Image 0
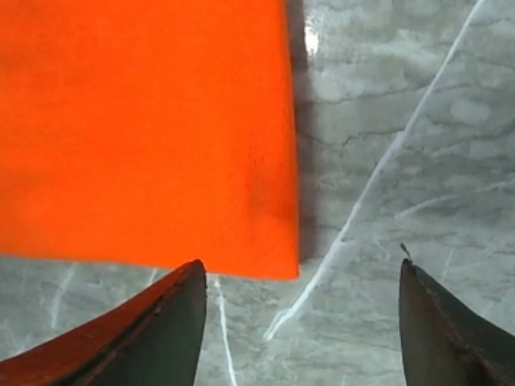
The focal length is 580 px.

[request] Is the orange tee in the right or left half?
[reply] left
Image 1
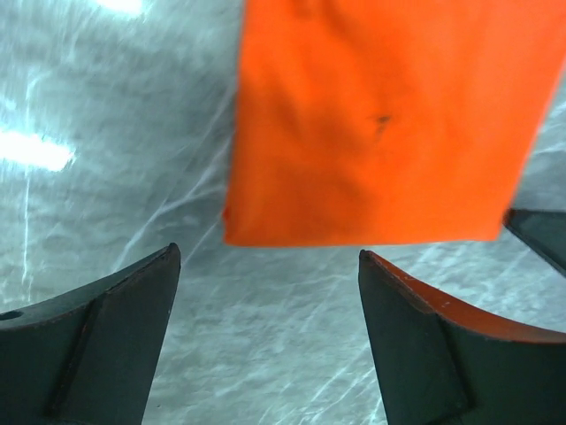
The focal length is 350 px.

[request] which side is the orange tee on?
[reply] right
